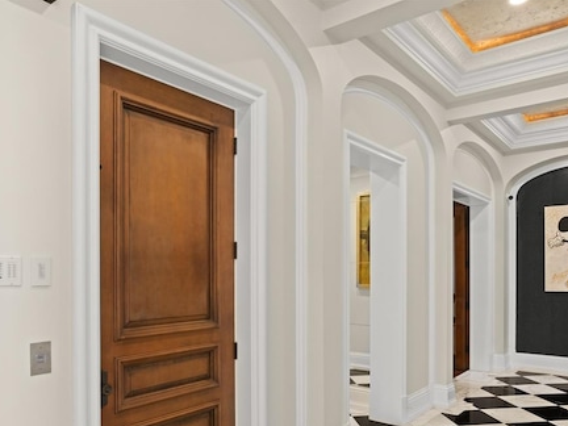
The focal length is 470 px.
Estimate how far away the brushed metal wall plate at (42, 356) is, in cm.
178.1
